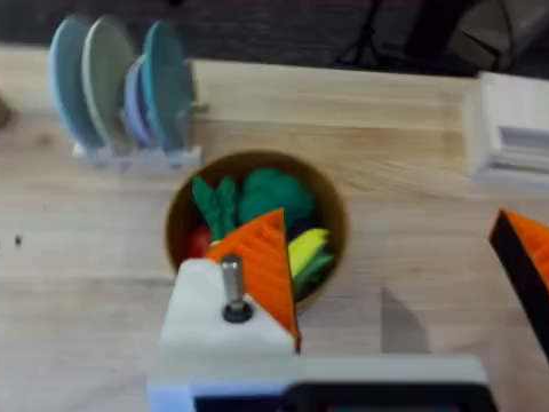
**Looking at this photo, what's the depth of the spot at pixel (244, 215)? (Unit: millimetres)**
325 mm

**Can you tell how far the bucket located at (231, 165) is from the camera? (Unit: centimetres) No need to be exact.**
35 cm

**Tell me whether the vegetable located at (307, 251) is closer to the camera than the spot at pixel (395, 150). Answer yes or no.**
Yes

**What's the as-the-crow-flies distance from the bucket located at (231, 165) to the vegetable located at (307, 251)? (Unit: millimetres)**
94 mm

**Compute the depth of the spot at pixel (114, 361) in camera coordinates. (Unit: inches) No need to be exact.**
14 in

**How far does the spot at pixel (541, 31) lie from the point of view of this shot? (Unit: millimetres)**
1809 mm

